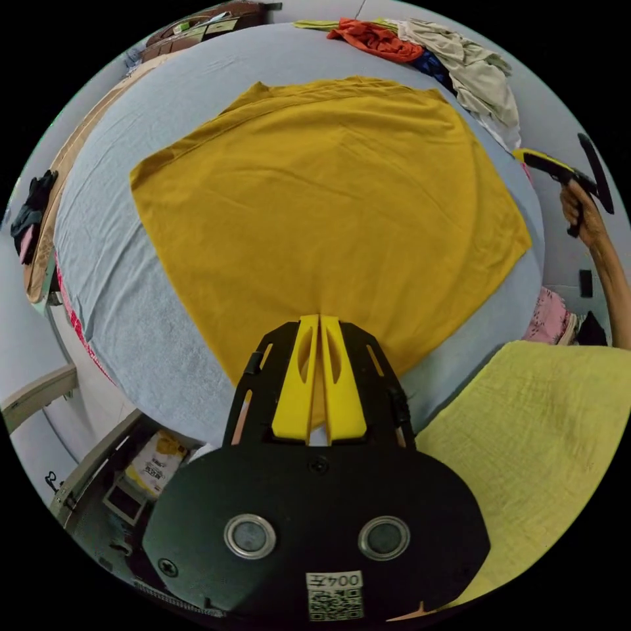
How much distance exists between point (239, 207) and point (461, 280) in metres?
0.306

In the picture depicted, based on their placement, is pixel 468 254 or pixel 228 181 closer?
pixel 228 181

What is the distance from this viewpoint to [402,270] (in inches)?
8.11

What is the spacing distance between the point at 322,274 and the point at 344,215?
74mm

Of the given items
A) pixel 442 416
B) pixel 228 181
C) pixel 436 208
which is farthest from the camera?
pixel 442 416

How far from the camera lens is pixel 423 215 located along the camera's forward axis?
20.0cm

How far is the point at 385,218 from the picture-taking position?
194mm

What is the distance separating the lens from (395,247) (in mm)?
201

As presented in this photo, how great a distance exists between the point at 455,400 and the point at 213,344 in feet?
1.265

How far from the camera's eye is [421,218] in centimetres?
20.0

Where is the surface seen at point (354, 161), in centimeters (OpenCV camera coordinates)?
(4.5, -20.4, 17.8)

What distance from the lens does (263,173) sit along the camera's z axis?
16.8cm

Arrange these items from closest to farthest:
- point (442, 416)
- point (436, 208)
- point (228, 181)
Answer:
point (228, 181), point (436, 208), point (442, 416)

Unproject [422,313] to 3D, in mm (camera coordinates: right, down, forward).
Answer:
(134, -12, 217)

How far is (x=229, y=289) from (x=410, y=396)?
0.276 metres

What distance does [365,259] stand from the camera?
199 millimetres

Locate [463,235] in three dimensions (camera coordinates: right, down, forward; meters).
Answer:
(0.219, -0.132, 0.210)

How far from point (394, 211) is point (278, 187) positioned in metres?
0.142

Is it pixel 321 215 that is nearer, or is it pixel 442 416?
pixel 321 215

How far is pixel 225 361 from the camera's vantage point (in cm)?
18.7

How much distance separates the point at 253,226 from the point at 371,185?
0.150 meters

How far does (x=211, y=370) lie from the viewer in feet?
0.666
